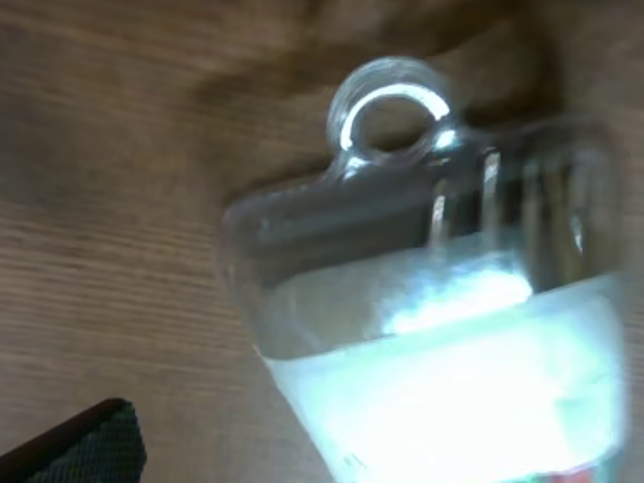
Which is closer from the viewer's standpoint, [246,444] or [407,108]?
[407,108]

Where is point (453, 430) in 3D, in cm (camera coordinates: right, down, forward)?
(2.6, 3.8, 10.9)

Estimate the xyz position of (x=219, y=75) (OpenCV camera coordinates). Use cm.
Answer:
(-1.8, -3.0, 10.1)

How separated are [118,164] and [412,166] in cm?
5.6

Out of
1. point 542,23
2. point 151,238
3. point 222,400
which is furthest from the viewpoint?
point 222,400

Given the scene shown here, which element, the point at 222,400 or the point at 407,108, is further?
the point at 222,400

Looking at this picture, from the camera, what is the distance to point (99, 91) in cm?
10.3

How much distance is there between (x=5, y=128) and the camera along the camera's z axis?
108mm

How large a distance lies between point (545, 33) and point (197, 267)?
0.277ft

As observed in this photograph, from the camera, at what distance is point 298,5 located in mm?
94

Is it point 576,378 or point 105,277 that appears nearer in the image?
point 576,378

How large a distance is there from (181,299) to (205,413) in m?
0.04

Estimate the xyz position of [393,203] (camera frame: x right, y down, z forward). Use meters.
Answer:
(0.013, -0.007, 0.101)

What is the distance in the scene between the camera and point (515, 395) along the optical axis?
10.3 centimetres

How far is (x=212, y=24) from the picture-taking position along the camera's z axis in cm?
9.7

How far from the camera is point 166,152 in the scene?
110 mm

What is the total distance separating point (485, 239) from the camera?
9.4 centimetres

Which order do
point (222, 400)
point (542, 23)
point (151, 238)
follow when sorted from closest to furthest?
point (542, 23)
point (151, 238)
point (222, 400)

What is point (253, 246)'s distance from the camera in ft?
0.36

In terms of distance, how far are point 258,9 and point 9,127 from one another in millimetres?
50

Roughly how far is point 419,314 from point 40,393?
0.10 m

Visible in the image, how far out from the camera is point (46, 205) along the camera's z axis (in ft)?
0.38

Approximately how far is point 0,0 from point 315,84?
52mm
